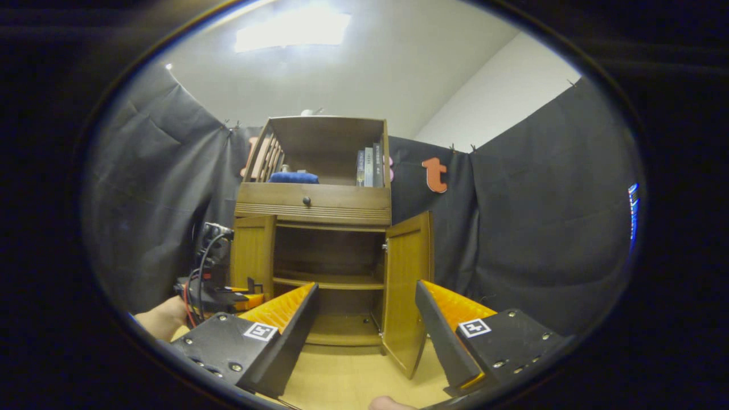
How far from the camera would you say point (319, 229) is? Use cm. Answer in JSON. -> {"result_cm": 57.3}
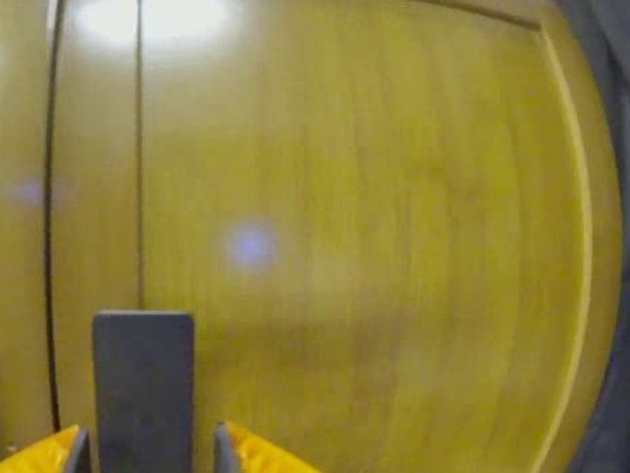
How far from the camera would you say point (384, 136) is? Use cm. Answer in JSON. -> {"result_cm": 16.5}
